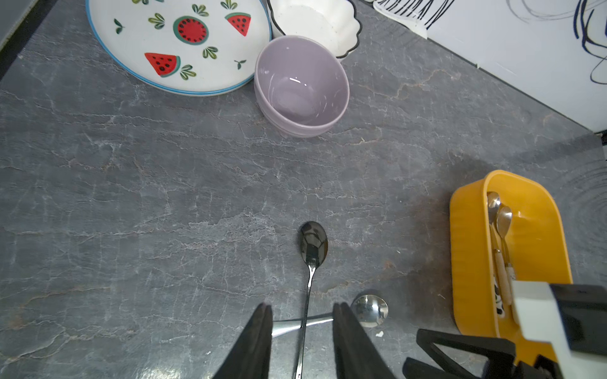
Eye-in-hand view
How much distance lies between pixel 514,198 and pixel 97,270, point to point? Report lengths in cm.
58.5
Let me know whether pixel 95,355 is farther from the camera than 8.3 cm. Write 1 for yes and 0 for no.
1
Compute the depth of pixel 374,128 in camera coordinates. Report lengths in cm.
34.5
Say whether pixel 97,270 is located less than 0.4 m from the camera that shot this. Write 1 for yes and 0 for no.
1
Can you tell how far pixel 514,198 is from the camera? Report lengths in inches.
14.2
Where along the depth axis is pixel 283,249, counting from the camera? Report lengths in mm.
262
